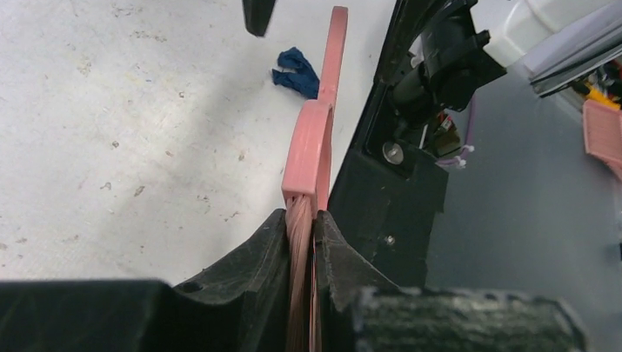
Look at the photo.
- Distance from camera to point (516, 218): does it exceed 100 centimetres? (Y/N)
- N
- Find the real distance, not the image one, between point (516, 218) and point (35, 192). No need to be exact. Spell it out.
- fifty-five centimetres
- Roughly how far is point (213, 222) from point (18, 184) in the actual scene? No need to be exact. Spell it out.
- fourteen centimetres
